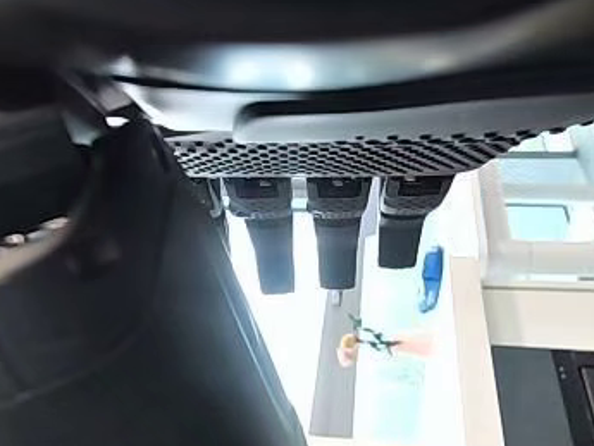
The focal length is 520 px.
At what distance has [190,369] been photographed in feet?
0.214

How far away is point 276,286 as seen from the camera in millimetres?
181

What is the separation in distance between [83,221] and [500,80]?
0.164 ft

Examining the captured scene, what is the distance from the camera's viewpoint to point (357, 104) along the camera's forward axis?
64mm

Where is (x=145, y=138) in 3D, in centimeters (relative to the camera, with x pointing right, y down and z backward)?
(-1.9, -1.0, -6.6)

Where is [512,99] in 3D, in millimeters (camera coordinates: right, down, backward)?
(26, -15, -63)

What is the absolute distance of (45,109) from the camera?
0.055 meters

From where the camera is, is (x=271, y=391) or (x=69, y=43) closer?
(x=69, y=43)

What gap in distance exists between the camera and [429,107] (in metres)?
0.063

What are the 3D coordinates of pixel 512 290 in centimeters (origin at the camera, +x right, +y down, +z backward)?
(31.1, 9.8, -73.0)

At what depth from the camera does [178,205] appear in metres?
0.067

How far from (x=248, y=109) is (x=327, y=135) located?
13 millimetres

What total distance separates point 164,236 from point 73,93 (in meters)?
0.019

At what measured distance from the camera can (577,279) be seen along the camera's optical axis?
2.427ft

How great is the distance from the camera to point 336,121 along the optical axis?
0.222 feet

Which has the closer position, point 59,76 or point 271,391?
point 59,76

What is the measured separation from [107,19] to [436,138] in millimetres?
51

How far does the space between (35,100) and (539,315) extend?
0.750 meters

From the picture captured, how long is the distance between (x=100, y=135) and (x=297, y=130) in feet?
0.081

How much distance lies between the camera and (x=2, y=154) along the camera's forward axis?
56 mm
